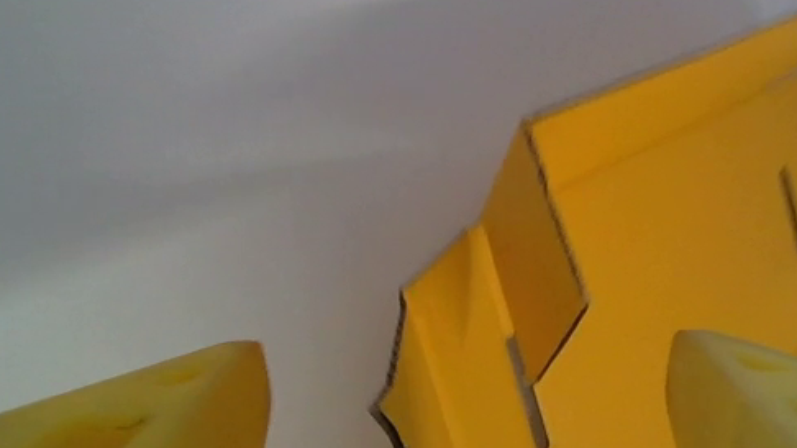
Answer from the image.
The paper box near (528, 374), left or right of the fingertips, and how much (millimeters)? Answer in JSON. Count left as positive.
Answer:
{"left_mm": -21}
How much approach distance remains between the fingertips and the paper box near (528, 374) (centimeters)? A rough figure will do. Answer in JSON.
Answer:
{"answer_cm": 7}
